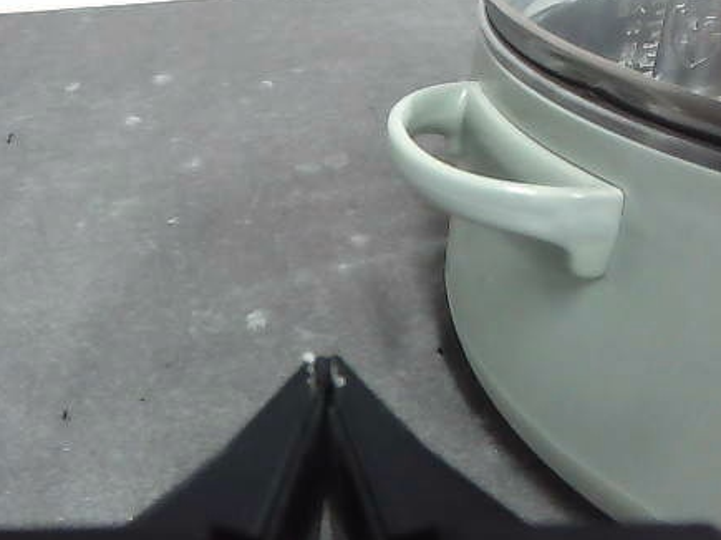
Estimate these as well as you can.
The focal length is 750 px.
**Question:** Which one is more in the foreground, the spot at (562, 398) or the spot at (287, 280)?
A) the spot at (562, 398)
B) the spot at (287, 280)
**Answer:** A)

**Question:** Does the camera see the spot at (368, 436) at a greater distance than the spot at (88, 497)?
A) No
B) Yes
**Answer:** A)

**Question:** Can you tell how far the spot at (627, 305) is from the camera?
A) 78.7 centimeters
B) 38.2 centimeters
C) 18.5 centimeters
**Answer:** C)

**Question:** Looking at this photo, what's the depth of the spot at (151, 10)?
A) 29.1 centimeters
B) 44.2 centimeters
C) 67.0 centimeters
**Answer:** C)

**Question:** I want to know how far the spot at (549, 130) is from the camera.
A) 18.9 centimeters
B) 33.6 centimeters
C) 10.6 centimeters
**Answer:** A)

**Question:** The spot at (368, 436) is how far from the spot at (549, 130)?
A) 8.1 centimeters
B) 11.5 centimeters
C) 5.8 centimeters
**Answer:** B)

